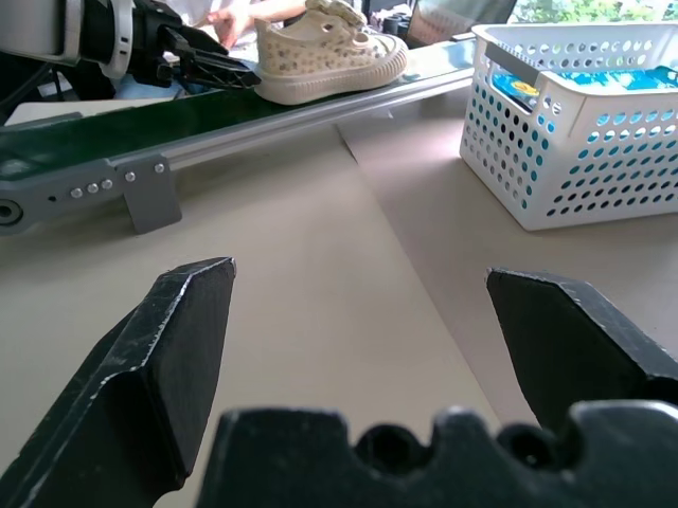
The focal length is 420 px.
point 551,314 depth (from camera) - 8 centimeters
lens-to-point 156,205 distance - 35 centimeters
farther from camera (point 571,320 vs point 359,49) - Point 359,49
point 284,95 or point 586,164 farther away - Point 284,95
